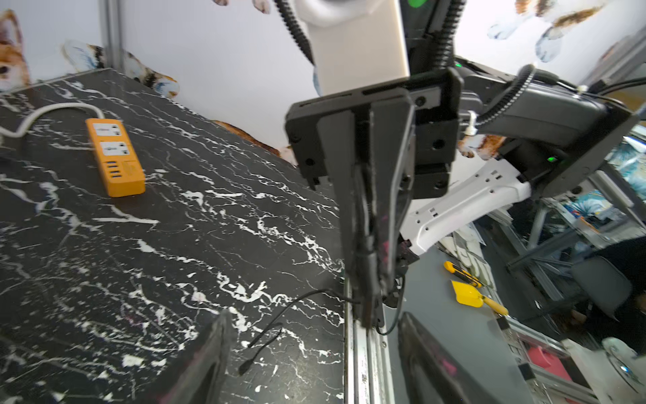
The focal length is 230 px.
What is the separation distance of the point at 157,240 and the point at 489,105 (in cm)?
46.1

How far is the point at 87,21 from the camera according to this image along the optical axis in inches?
20.02

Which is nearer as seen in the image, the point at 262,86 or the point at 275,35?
the point at 275,35

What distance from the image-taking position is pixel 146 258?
33.3cm

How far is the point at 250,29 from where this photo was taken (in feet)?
1.754

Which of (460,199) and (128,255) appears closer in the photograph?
(128,255)

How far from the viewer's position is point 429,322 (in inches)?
20.64

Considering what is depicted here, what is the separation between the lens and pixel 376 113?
10.4 cm

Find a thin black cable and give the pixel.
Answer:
(314, 291)

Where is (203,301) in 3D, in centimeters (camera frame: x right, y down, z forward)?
(-16.5, 14.4, 33.3)

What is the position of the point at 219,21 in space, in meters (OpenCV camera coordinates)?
(-0.228, -0.387, 0.533)

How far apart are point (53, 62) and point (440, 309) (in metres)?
1.027

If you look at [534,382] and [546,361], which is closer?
[534,382]

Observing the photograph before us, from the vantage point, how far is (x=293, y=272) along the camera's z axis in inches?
17.19

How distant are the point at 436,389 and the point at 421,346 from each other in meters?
0.011

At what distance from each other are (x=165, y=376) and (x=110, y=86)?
703 mm

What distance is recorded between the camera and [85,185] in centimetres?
36.1

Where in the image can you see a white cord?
(49,108)

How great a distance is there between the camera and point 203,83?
619 millimetres
